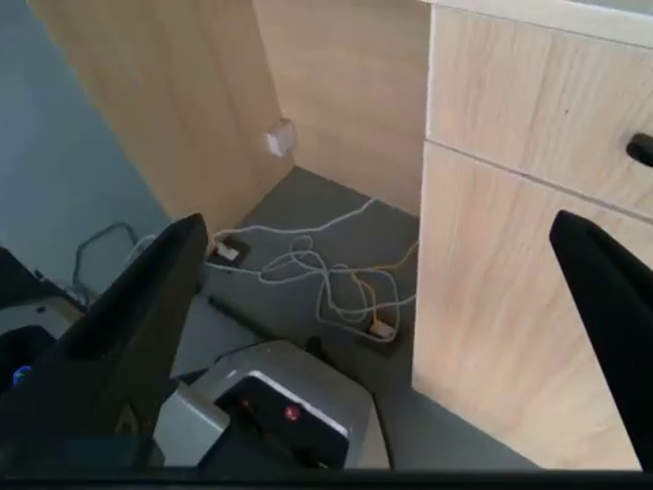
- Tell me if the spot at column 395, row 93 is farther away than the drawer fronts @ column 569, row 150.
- yep
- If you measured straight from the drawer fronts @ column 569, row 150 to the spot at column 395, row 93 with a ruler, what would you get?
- approx 793 millimeters
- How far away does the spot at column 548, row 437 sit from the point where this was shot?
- The depth is 841 millimeters.
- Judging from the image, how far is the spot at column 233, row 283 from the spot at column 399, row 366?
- Roughly 573 millimeters in a straight line.
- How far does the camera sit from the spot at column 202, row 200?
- Roughly 1300 millimeters.
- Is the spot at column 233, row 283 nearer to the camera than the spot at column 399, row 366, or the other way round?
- Looks like the spot at column 399, row 366.
